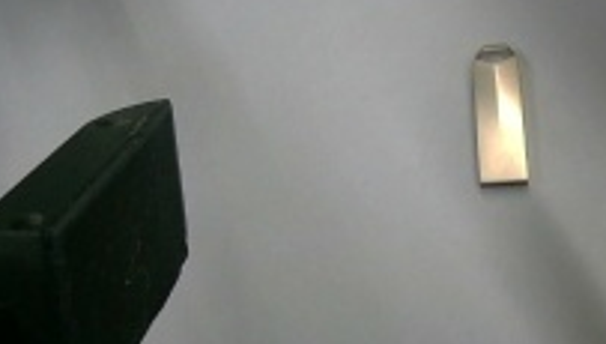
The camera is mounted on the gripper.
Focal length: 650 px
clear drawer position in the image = Not in the image.
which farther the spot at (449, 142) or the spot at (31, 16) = spot at (31, 16)
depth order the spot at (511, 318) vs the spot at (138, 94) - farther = spot at (138, 94)
